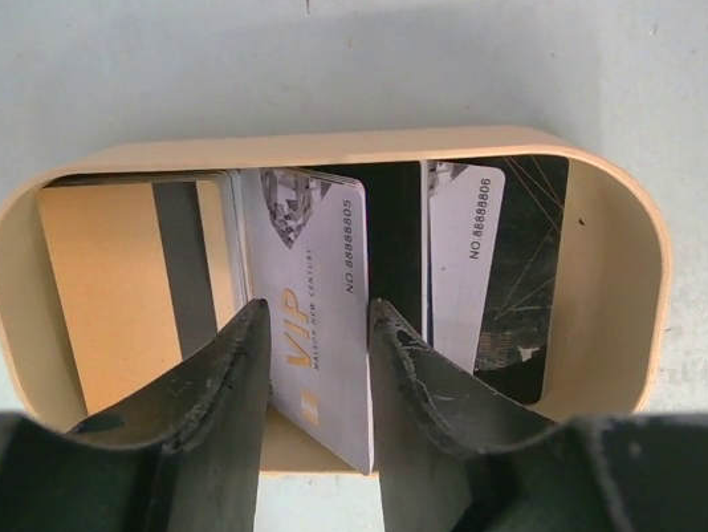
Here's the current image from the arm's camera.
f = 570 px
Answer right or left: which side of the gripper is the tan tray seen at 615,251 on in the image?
right
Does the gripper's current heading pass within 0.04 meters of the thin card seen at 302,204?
yes
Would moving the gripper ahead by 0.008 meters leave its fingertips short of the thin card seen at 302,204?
yes
